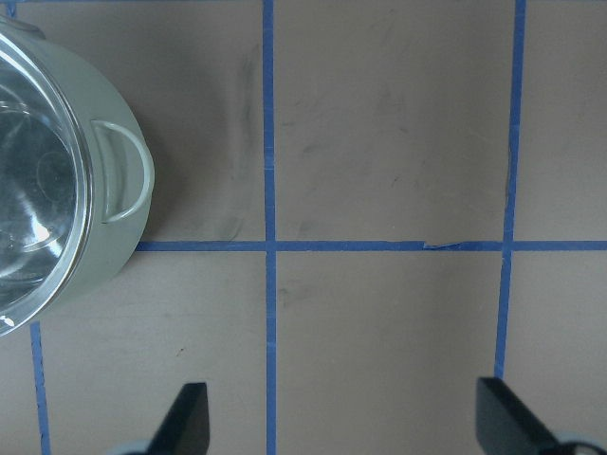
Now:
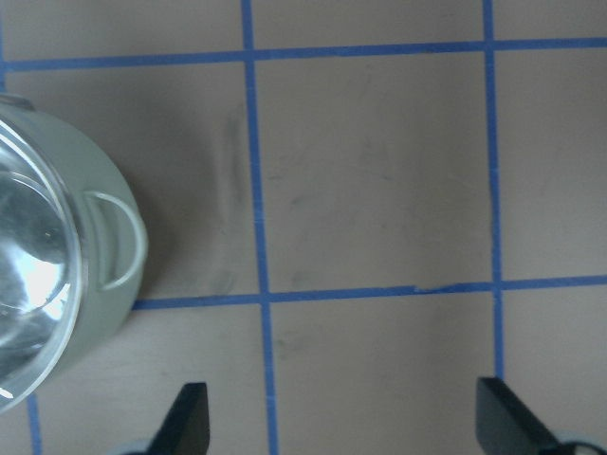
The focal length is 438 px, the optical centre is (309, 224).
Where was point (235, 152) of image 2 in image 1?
[248, 94]
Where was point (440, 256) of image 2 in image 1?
[452, 213]
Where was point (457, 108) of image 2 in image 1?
[480, 60]
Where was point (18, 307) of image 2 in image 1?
[23, 240]
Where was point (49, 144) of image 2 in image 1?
[58, 69]
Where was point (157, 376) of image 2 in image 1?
[161, 318]
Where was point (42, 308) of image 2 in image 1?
[46, 243]
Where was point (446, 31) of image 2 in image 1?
out of view
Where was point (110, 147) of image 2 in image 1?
[120, 83]
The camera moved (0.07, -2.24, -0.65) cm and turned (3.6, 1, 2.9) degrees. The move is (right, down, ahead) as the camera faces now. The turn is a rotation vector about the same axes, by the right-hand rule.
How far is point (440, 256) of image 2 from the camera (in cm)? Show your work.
Match in image 1: (452, 213)
Lens distortion: small
Without the rotation = (452, 213) rotated by (-3.6, -1, -2.9) degrees = (444, 234)
Shift in y = 234 - 256 = -22 px
Pixels from centre = 234 - 224 = 10 px
Depth = (focal length * move down - pixels from centre * move ahead) / shift = (438 * (-2.24) - 10 * (-0.65)) / (-22) = (-981.12 - (-6.5)) / (-22) = -974.62 / (-22) = 44.3 cm
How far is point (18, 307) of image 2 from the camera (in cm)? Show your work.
Match in image 1: (23, 240)
Lens distortion: small
Without the rotation = (23, 240) rotated by (-3.6, -1, -2.9) degrees = (12, 283)
Shift in y = 283 - 307 = -24 px
Pixels from centre = 283 - 224 = 59 px
Depth = (focal length * move down - pixels from centre * move ahead) / shift = (438 * (-2.24) - 59 * (-0.65)) / (-24) = (-981.12 - (-38.35)) / (-24) = -942.77 / (-24) = 39.3 cm
